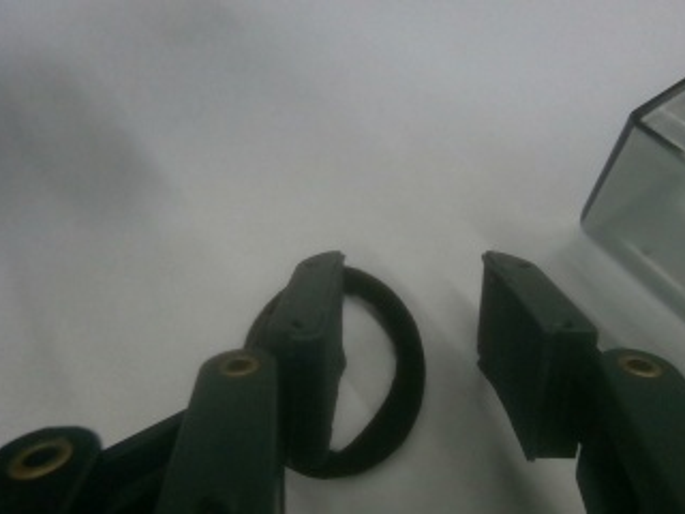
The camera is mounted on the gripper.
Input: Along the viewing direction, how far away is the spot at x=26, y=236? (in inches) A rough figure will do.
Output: ~6 in
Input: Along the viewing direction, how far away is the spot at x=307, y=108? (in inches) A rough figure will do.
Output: ~6 in
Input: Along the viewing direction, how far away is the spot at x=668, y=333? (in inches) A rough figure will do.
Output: ~4 in
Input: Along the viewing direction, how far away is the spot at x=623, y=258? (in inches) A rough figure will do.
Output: ~5 in
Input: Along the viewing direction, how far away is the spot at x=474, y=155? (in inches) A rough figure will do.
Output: ~6 in
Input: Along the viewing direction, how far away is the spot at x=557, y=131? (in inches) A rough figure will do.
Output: ~6 in
